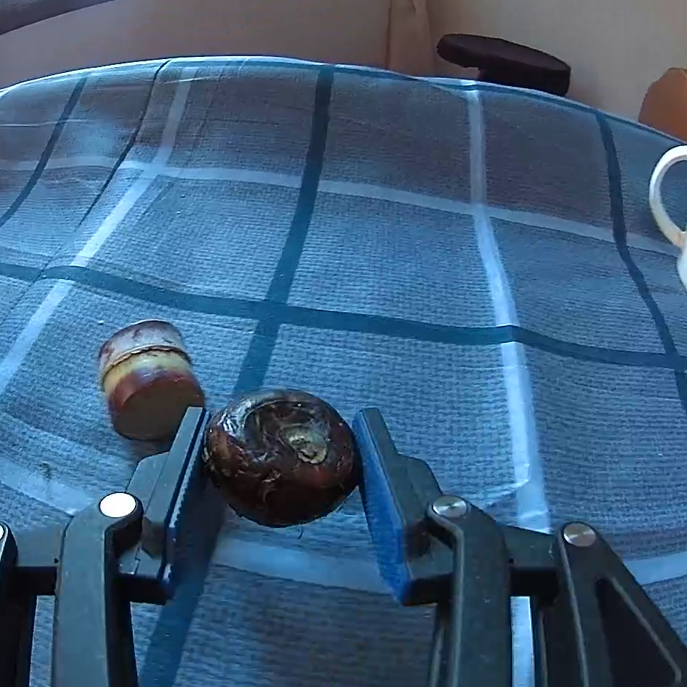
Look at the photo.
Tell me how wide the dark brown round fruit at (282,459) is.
approximately 0.037 m

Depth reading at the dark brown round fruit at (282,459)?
approximately 0.100 m

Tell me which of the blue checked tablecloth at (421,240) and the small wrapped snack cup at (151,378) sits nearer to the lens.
the small wrapped snack cup

